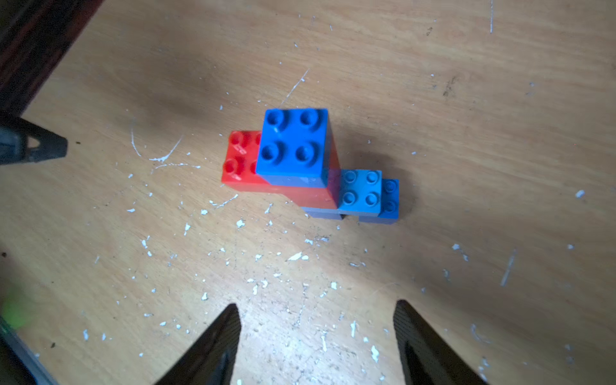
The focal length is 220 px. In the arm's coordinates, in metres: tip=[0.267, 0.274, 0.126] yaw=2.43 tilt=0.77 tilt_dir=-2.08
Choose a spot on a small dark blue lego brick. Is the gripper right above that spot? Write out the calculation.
Small dark blue lego brick: at (296, 135)
Going straight down, the gripper lands at: (335, 285)
Gap right in the picture ≈ -0.005 m
Gap up in the picture ≈ 0.072 m
Picture right, in the arm's axes = (cos(yaw), sin(yaw)) = (cos(2.43), sin(2.43)) = (-0.757, 0.653)
Picture up, in the arm's axes = (-sin(yaw), cos(yaw)) = (-0.653, -0.757)
Move = gap right · picture right + gap up · picture up = -0.005 · (-0.757, 0.653) + 0.072 · (-0.653, -0.757) = (-0.043, -0.058) m
Goal = tip + move = (0.267, 0.274) + (-0.043, -0.058) = (0.224, 0.216) m
Length of the move = √((-0.043)² + (-0.058)²) = 0.072 m
Lined up (within 0.02 m)? 0.072 ≥ 0.02, so no
